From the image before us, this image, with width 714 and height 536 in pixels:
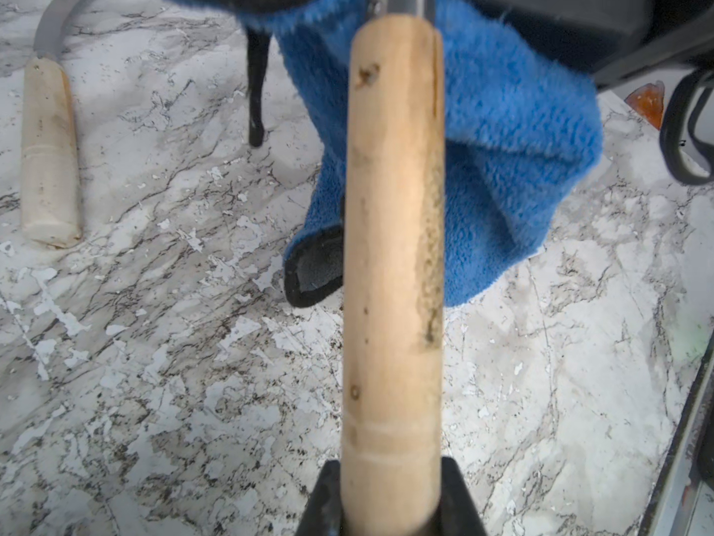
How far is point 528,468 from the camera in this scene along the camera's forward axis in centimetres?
19.3

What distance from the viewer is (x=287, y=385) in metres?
0.189

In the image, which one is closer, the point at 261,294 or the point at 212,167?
the point at 261,294

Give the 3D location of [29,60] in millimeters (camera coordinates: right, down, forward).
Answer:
(-206, -122, 231)

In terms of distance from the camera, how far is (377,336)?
6.7cm

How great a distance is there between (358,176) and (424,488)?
62mm

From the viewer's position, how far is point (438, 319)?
7.0 cm

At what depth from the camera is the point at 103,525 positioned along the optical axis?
14.9 centimetres

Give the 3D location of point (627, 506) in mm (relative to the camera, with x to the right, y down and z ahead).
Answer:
(169, 139, 193)

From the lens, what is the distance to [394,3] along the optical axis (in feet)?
0.236

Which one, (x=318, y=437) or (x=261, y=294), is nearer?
(x=318, y=437)

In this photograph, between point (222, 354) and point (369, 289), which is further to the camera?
point (222, 354)

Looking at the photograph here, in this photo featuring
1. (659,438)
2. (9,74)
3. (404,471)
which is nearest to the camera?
(404,471)

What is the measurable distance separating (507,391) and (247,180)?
224mm

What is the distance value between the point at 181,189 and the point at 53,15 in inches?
6.48

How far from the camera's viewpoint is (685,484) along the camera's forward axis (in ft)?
0.676

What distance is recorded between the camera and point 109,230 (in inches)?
8.28

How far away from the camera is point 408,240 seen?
0.068 meters

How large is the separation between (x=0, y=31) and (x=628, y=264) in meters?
0.522

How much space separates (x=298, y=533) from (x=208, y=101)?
0.286 metres

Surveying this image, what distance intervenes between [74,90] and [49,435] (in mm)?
215

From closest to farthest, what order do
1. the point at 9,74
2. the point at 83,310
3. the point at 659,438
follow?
the point at 83,310 → the point at 659,438 → the point at 9,74

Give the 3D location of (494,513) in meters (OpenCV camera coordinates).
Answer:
(0.077, 0.128, 0.178)
